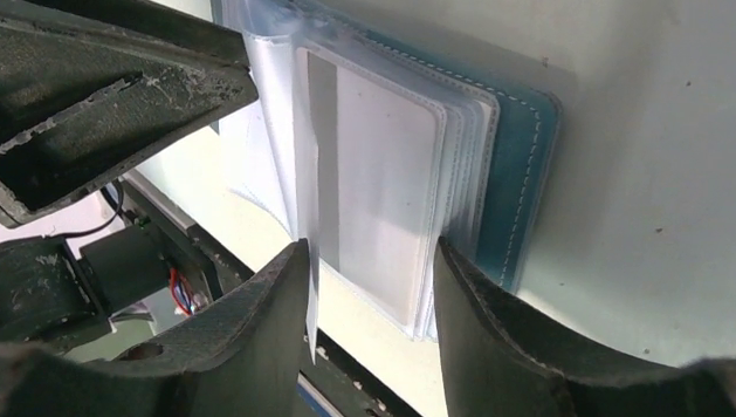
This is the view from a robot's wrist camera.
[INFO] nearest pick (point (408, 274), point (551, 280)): point (551, 280)
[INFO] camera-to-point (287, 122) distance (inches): 6.9
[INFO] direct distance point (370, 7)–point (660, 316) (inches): 4.3
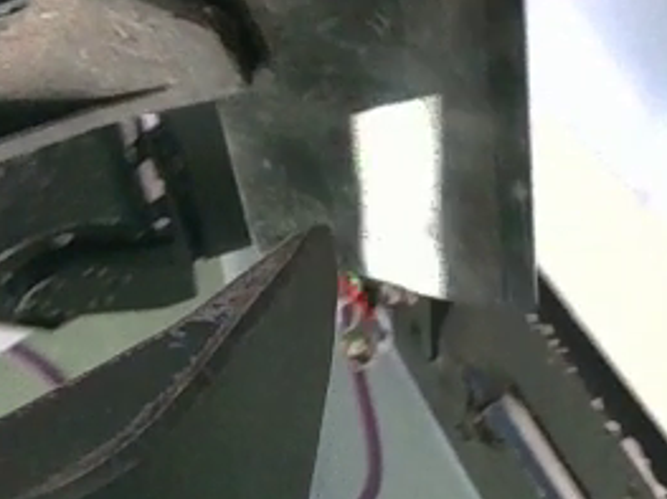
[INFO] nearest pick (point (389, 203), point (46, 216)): point (389, 203)
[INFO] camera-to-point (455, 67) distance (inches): 6.3
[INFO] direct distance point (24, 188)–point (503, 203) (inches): 9.7
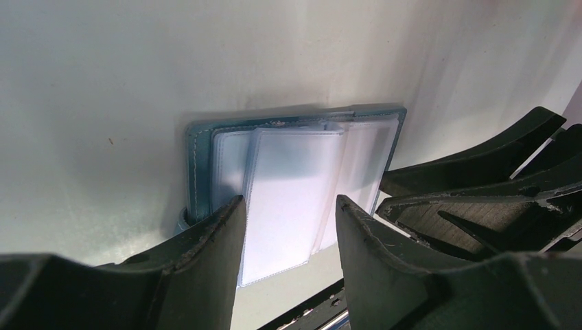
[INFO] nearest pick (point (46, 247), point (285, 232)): point (46, 247)
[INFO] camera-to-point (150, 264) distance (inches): 2.6
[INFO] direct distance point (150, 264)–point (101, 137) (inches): 2.5
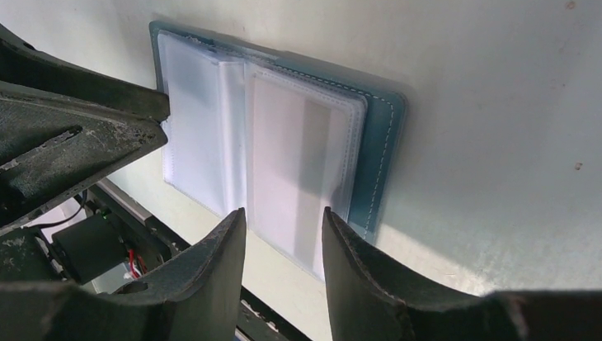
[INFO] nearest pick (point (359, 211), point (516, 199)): point (516, 199)
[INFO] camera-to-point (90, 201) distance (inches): 16.3
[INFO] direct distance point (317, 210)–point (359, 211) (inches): 0.8
